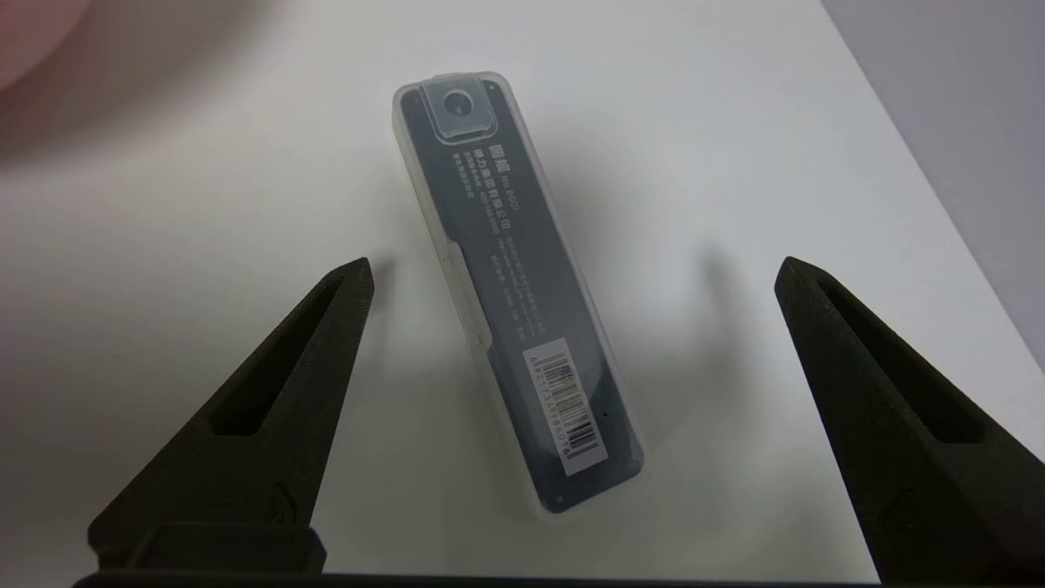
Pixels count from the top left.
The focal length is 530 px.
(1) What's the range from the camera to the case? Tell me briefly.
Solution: Seen from the camera, the case lies at a depth of 15.2 cm.
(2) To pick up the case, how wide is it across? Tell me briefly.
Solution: The real-world width of the case is close to 3.7 cm.
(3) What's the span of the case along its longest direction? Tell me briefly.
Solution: The span of the case along its longest direction is 13.0 cm.
